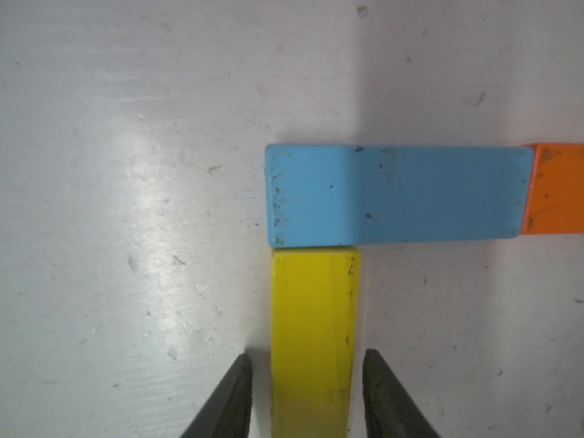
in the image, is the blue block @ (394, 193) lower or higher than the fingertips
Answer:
Higher.
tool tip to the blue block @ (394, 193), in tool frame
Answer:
Right: 2.8 cm, then up: 6.2 cm, then forward: 1.1 cm.
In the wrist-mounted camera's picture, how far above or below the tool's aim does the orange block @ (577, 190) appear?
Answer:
Up: 6.1 cm.
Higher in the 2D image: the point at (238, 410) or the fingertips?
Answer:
The fingertips.
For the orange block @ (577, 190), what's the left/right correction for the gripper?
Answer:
Right: 9.2 cm.
